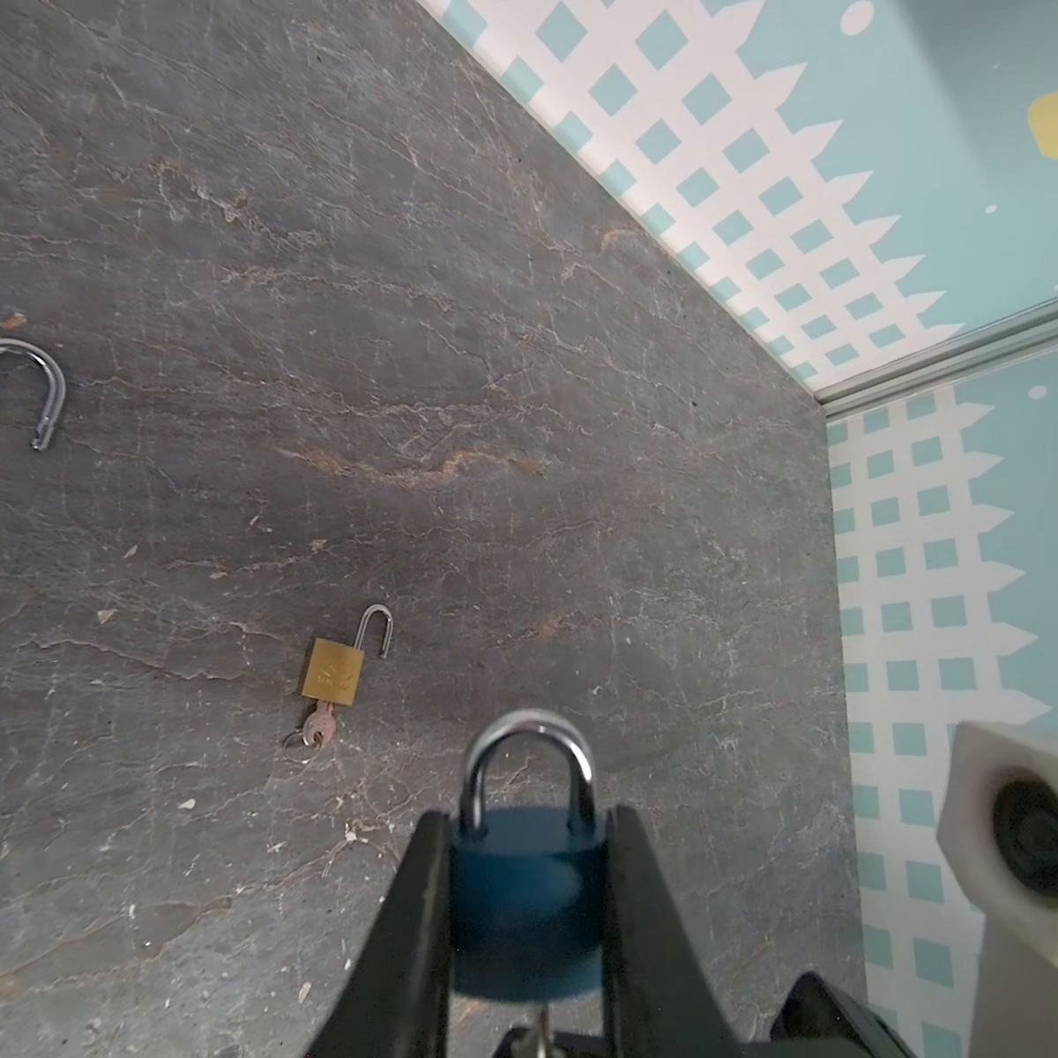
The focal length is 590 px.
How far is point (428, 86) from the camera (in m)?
0.407
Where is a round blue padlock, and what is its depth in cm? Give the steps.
Position in the image: (528, 857)
Edge pixels: (450, 855), (605, 855)
Apparent span = 605 - 450 = 155 px
Actual span ≈ 2.1 cm
Depth = focal length * actual span / apparent span = 590 * 2.1 / 155 = 8.0 cm
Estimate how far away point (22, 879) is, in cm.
19.9
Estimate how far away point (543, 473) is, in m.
0.399
